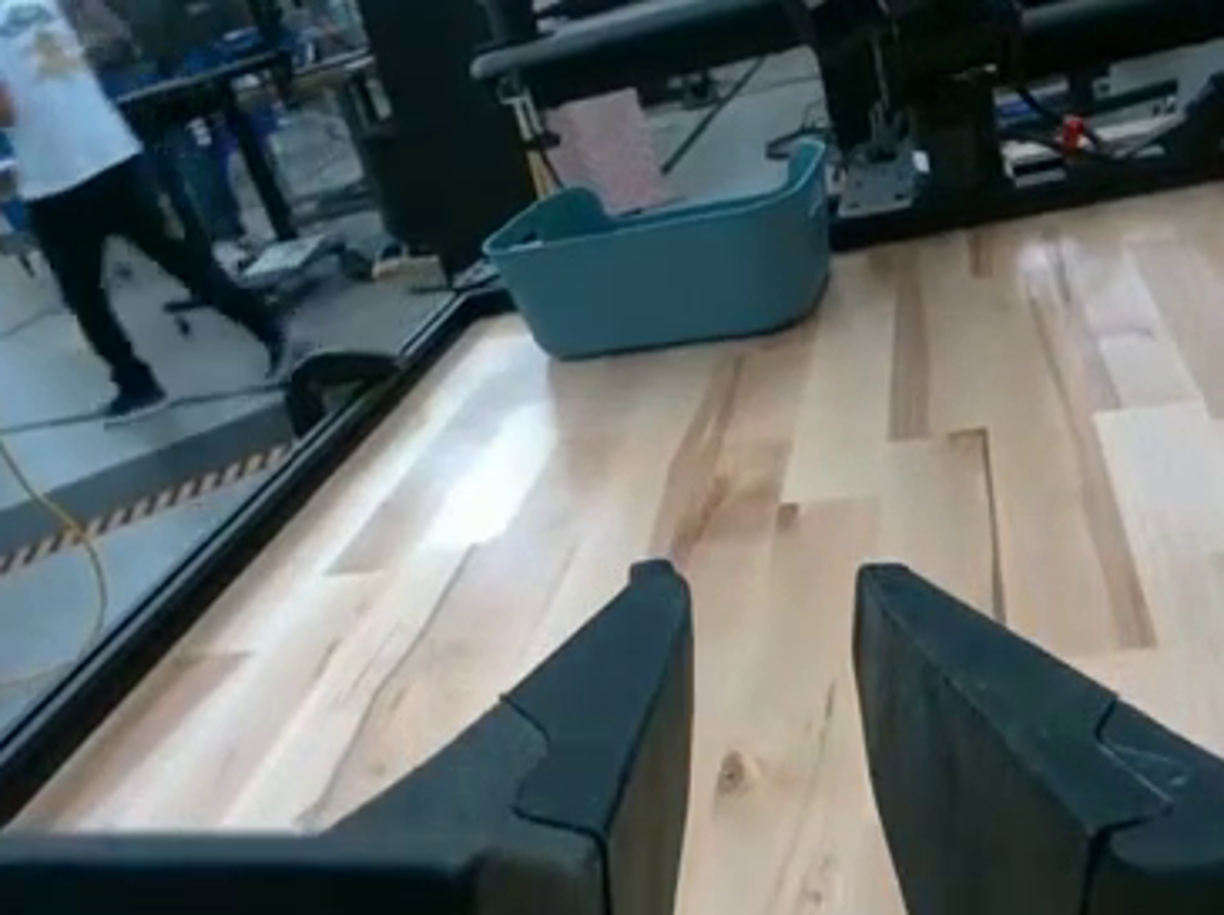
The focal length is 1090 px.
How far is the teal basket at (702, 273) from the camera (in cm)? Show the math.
Physical size ≈ 19.1 cm
Edge pixels: (510, 292), (825, 228)
Size in the image = √((825 - 510)² + (292 - 228)²) = 321 px
Distance = focal length × physical size / size in the image = 1090 × 19.1 / 321 = 64.9 cm
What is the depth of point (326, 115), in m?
5.24
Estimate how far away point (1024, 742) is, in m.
0.07
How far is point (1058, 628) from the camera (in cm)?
34.7
